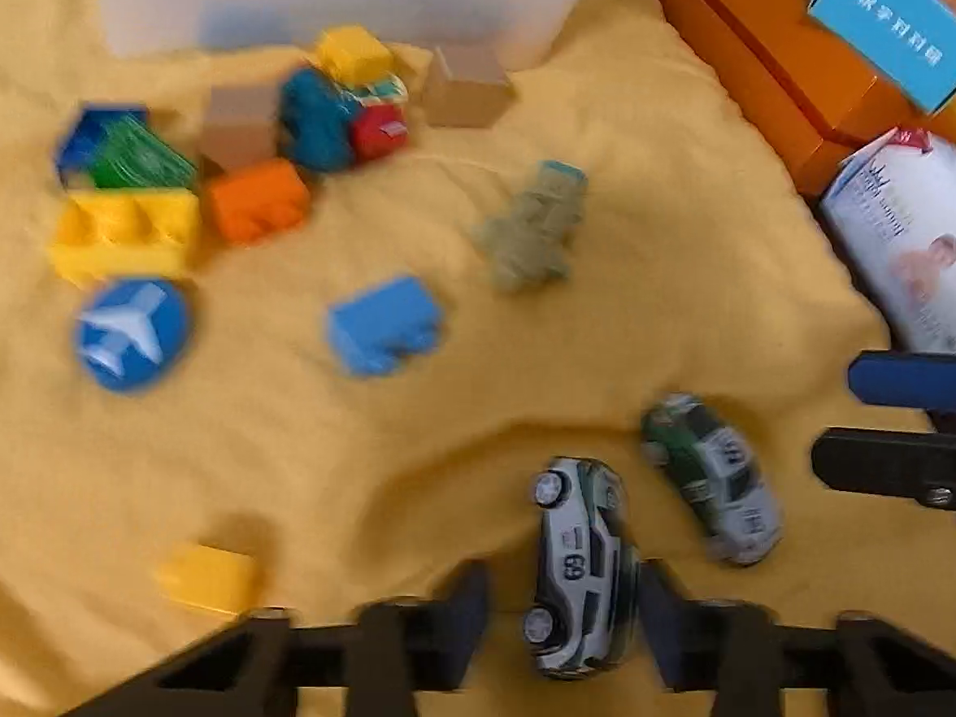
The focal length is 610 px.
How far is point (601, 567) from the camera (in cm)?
14.7
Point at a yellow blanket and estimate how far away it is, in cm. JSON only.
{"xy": [54, 490], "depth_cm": 12.7}
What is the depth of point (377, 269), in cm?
19.6
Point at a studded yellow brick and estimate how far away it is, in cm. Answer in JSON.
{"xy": [352, 57], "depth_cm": 20.2}
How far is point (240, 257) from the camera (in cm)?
17.9
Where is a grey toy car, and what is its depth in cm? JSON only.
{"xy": [578, 626], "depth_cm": 14.2}
